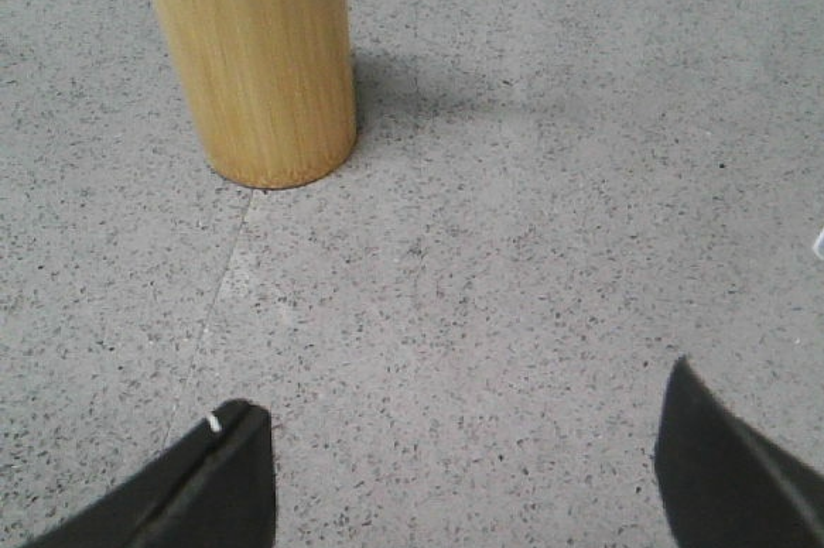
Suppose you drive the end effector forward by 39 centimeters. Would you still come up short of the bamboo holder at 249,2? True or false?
False
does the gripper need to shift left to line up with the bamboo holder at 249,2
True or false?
True
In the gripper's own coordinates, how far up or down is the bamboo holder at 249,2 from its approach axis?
Up by 6.7 centimeters
